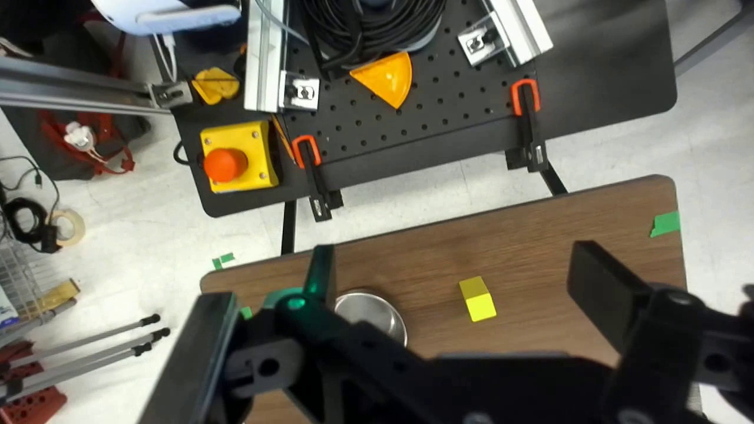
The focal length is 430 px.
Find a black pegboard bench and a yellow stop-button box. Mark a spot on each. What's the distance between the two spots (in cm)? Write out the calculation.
Black pegboard bench: at (412, 126), depth ≈ 51.9 cm
Yellow stop-button box: at (247, 170), depth ≈ 50.2 cm
Difference in the image plane ≈ 20.0 cm
Depth difference = 51.9 − 50.2 = 1.7 cm
Distance = √(difference in the image plane² + depth difference²) = √(20.0² + 1.7²) = 20.1 cm
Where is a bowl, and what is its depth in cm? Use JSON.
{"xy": [368, 307], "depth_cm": 58.8}
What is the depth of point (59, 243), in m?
1.383
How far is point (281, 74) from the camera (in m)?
0.496
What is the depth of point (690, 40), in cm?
107.7
